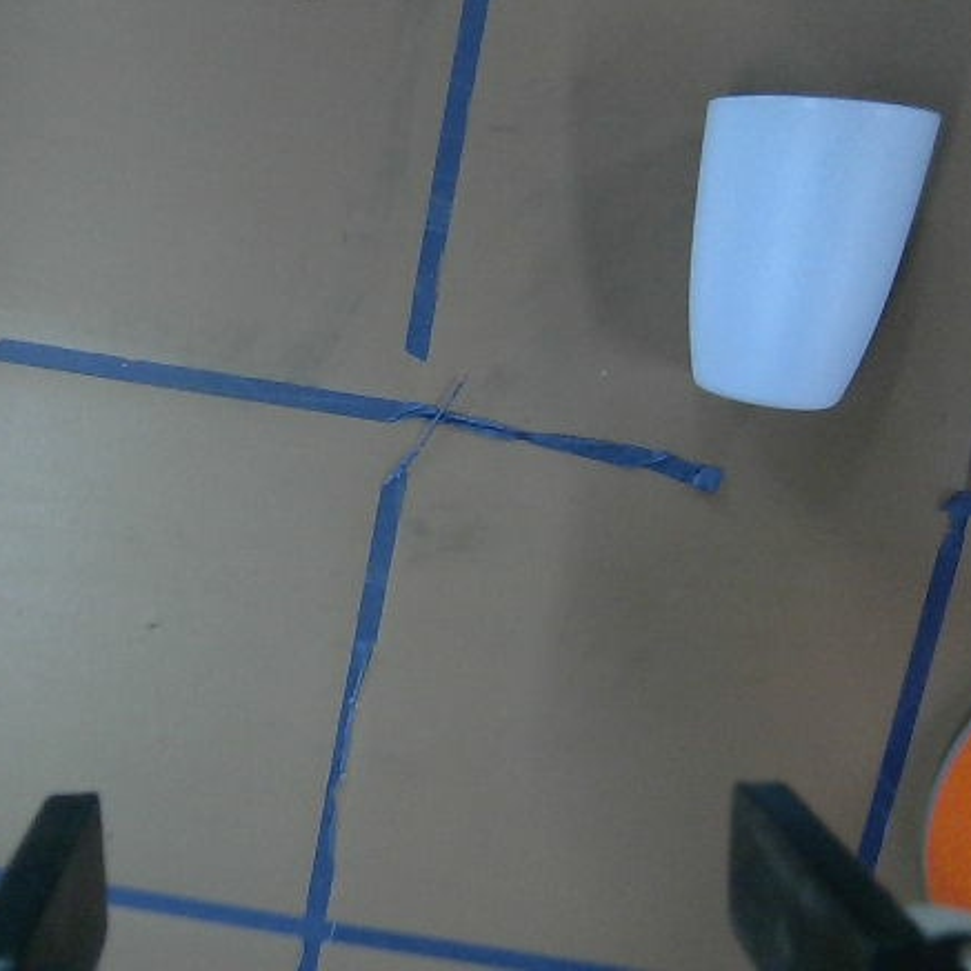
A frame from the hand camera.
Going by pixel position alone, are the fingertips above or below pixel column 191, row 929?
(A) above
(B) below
A
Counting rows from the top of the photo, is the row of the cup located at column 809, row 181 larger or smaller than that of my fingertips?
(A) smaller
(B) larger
A
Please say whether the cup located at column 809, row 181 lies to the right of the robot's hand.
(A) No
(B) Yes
B
